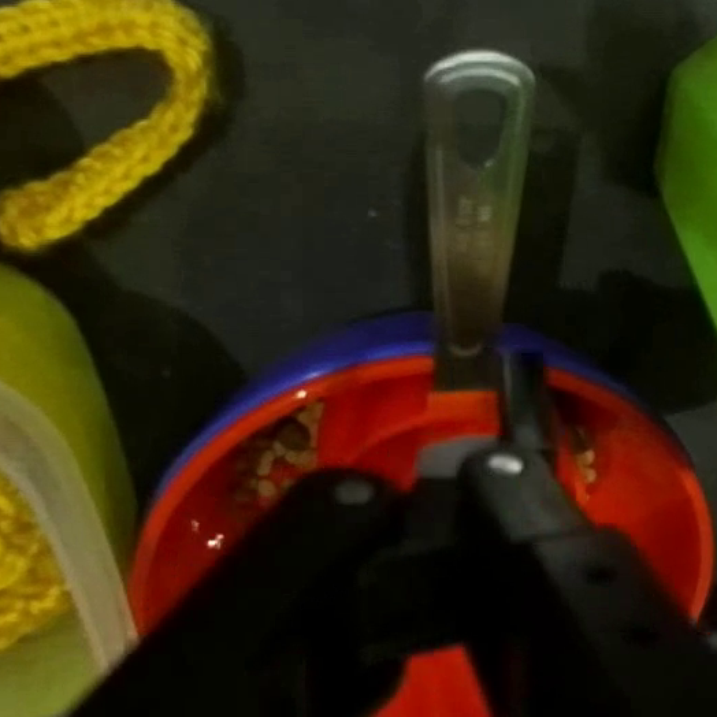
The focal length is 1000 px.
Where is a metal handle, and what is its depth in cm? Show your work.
Position in the image: (472, 179)
Edges: (478, 51), (478, 356)
Span in the image = 356 - 51 = 305 px
Physical span ≈ 6.0 cm
Distance from the camera = focal length × physical span / span in the image = 1000 × 6.0 / 305 = 19.7 cm
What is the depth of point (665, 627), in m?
0.090
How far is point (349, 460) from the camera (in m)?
0.218
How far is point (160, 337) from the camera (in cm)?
25.1
